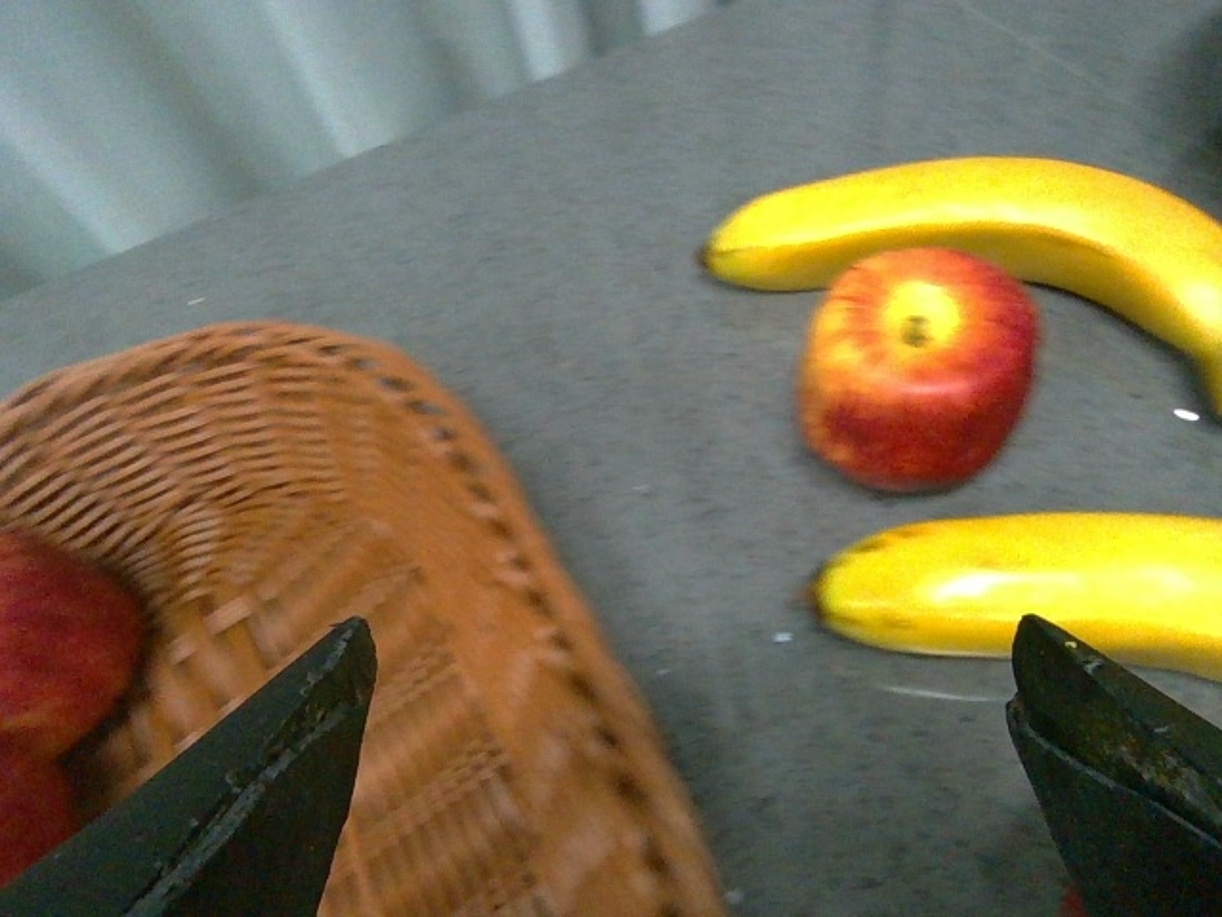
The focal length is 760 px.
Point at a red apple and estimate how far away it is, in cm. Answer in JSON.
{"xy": [69, 621], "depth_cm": 21.9}
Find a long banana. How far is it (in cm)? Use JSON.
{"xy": [1096, 234], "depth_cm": 25.7}
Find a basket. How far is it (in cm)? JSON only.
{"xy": [277, 478], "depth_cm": 27.7}
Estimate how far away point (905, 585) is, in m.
0.201
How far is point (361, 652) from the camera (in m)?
0.096
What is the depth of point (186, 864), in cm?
6.2
